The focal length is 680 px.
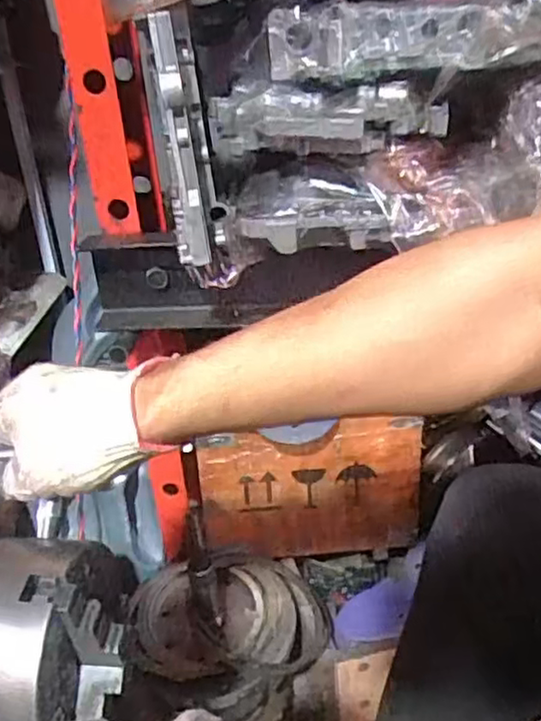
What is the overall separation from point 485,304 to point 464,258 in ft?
0.09

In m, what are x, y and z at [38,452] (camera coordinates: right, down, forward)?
(-0.135, 0.053, 0.394)

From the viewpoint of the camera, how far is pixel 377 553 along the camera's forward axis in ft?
3.10

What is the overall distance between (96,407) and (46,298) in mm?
797

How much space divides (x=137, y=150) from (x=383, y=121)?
0.37 m

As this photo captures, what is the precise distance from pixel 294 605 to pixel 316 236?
488 millimetres

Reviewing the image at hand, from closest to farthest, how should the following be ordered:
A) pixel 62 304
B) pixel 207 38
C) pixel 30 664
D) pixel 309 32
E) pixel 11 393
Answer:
pixel 30 664 < pixel 11 393 < pixel 309 32 < pixel 207 38 < pixel 62 304

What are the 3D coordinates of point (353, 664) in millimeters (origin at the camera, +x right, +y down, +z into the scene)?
(98, 356, 812)

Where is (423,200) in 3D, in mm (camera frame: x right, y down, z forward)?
(123, -129, 547)

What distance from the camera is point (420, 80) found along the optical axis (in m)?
0.54

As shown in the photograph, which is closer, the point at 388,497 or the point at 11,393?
the point at 11,393

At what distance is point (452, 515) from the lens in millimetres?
540

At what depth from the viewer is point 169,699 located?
2.409 feet

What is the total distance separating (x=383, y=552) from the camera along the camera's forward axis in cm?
94.6

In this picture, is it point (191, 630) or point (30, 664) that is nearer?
point (30, 664)

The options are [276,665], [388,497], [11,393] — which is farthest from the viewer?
[388,497]

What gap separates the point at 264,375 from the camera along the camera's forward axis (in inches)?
14.72

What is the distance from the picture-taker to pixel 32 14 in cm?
108.5

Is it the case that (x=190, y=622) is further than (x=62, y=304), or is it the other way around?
(x=62, y=304)

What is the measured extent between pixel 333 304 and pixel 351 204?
226 mm

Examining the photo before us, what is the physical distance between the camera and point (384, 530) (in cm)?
92.7

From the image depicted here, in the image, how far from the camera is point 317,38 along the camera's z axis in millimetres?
529

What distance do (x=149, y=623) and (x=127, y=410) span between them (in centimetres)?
52.2
